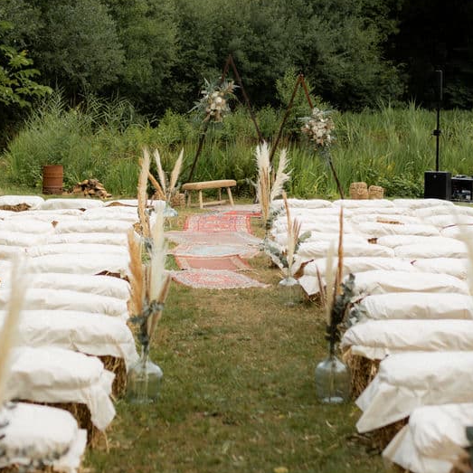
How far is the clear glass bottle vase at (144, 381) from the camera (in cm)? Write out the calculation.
Edge pixels: (144, 352), (143, 404)
Real size ≈ 30.8 cm
Size in pixels = sqrt((144 - 143)^2 + (404 - 352)^2) = 52 px
Focal length ≈ 1030 px
Distance from the camera = focal length * real size / size in pixels = 1030 * 30.8 / 52 = 610.1 cm
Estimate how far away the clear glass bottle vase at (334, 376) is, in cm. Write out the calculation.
Edge pixels: (332, 354), (332, 404)
Real size ≈ 29.5 cm
Size in pixels = 404 - 354 = 50 px
Distance from the camera = focal length * real size / size in pixels = 1030 * 29.5 / 50 = 607.7 cm
